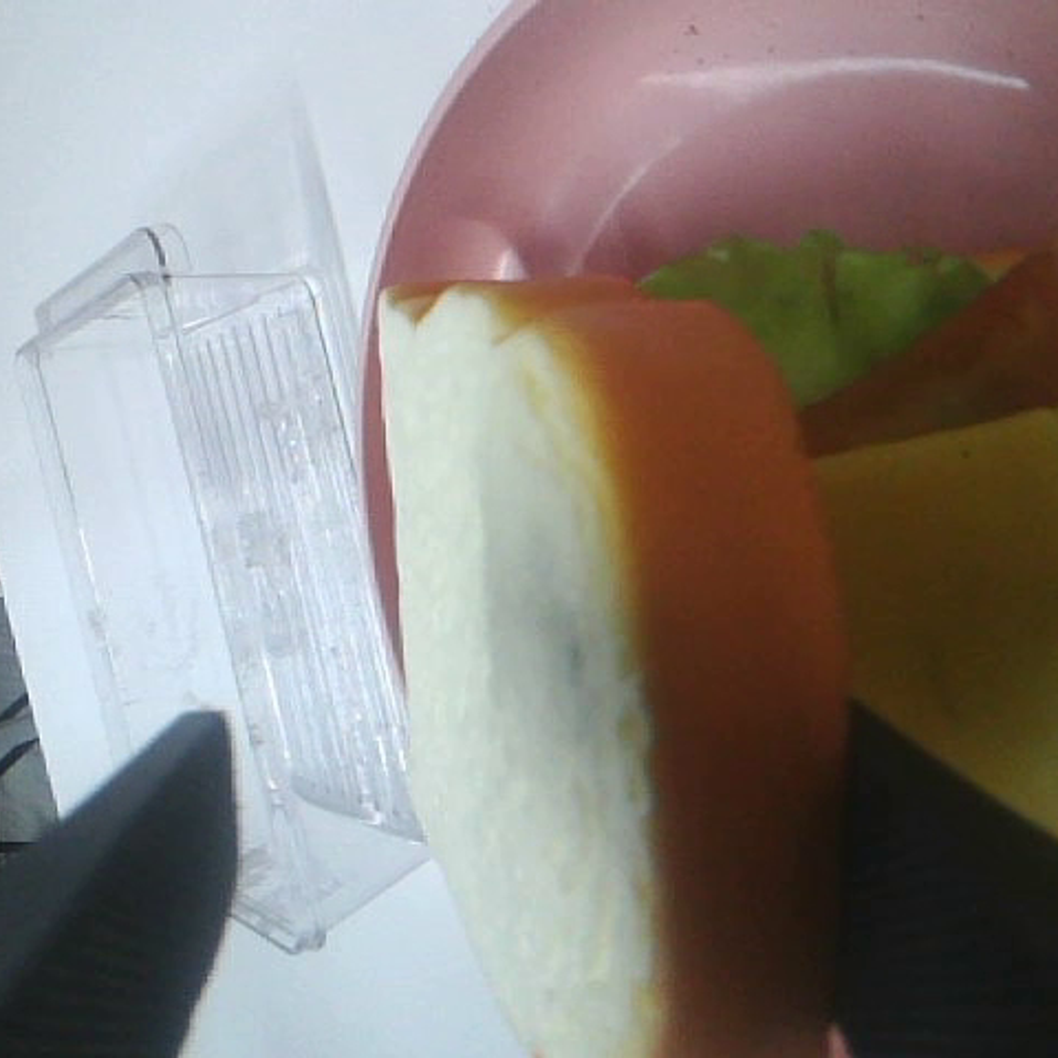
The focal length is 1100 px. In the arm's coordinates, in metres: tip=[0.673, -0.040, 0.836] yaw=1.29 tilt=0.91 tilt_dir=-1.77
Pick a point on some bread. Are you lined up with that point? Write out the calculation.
Bread: at (622, 611)
Spot straight below the gripper: (932, 547)
Gap right in the image ≈ 0.021 m, after correcting for the viewing angle (in raw pixels, the point is left of the landing spot)
Gap up in the image ≈ 0.031 m, after correcting for the viewing angle (in raw pixels, the point is below the landing spot)
Image right, in the arm's axes = (cos(yaw), sin(yaw)) = (cos(1.29), sin(1.29)) = (0.277, 0.961)
Image up, in the arm's axes = (-sin(yaw), cos(yaw)) = (-0.961, 0.277)
Move = gap right · image right + gap up · image up = 0.021 · (0.277, 0.961) + 0.031 · (-0.961, 0.277) = (-0.024, 0.029) m
New position = tip + move = (0.673, -0.040) + (-0.024, 0.029) = (0.649, -0.011) m
Length of the move = √((-0.024)² + 0.029²) = 0.038 m
Lined up (within 0.02 m)? 0.038 ≥ 0.02, so no
